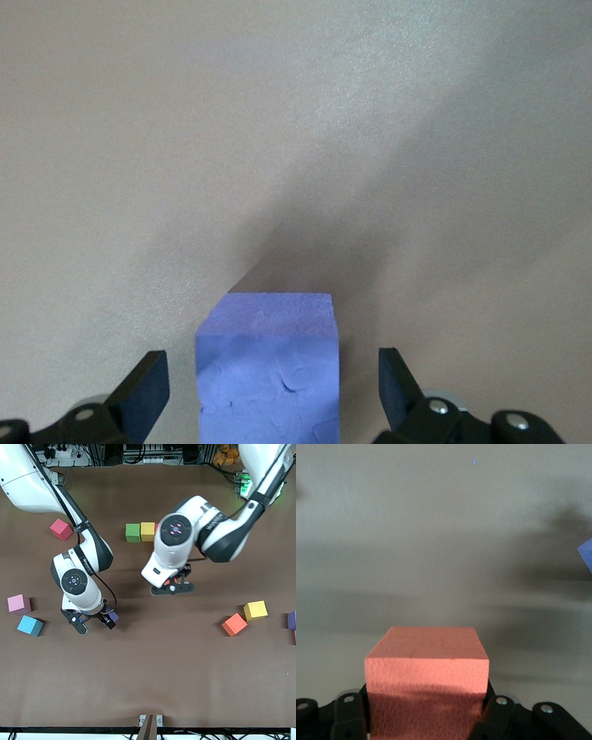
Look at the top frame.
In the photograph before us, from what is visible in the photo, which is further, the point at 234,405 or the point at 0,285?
the point at 0,285

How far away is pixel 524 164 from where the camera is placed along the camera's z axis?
0.188 metres

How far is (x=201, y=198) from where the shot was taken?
7.76 inches

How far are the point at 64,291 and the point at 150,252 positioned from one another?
5.7 cm

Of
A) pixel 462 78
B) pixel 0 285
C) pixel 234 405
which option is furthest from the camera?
pixel 0 285

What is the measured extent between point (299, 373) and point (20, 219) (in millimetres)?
180

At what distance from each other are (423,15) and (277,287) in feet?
0.532

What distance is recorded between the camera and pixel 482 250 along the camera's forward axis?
0.194m

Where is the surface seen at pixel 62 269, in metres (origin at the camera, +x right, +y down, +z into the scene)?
(-0.136, 0.027, 0.205)

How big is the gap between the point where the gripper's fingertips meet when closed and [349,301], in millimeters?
57

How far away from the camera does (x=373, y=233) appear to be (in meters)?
0.196

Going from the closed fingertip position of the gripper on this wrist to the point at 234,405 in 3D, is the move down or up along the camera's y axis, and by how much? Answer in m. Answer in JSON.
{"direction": "down", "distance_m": 0.018}

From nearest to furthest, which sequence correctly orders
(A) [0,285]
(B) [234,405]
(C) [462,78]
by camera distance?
(B) [234,405] < (C) [462,78] < (A) [0,285]

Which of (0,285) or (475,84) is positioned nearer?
(475,84)

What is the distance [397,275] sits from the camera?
0.198 metres

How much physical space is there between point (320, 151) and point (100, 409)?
5.73 inches

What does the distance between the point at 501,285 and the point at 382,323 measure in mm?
69

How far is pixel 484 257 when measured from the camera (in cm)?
19.5

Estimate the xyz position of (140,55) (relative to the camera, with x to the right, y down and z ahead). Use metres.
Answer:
(-0.084, -0.089, 0.189)

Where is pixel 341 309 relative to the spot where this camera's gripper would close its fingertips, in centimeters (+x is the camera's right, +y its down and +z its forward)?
(3.5, -1.1, 3.8)

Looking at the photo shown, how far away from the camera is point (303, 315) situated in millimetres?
169

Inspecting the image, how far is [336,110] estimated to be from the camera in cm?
18.9

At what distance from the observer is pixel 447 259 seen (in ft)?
0.642

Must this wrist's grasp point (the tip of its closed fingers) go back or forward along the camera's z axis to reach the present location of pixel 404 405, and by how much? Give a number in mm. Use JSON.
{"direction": "back", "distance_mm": 49}

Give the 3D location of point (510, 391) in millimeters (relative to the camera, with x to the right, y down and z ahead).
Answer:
(122, 96, 203)

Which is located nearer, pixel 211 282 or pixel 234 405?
pixel 234 405

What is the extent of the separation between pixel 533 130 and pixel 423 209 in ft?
0.229
